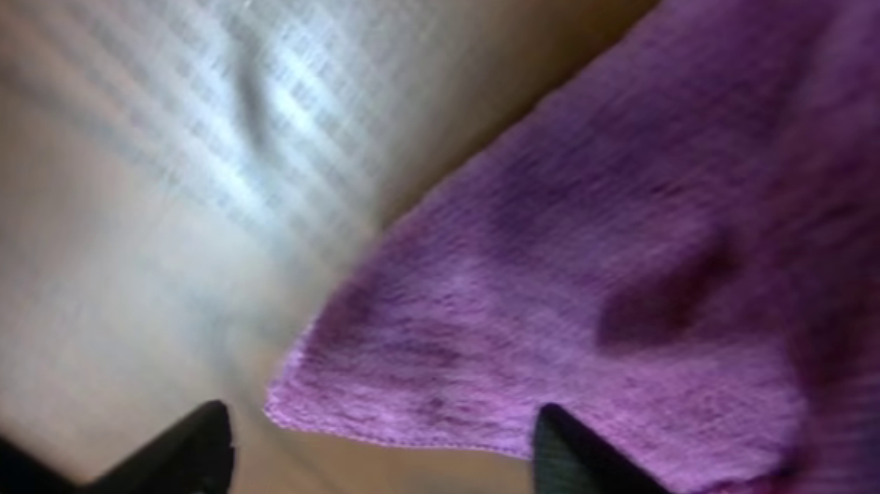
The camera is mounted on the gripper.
Is the gripper going to be short of the purple cloth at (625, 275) even after moving 3.2 cm in the direction it points? (yes/no)
No

Is the purple cloth positioned to the left or right of the gripper in this frame?
Hmm, right.

in gripper frame, up/down to the purple cloth?
About 2.8 cm up.

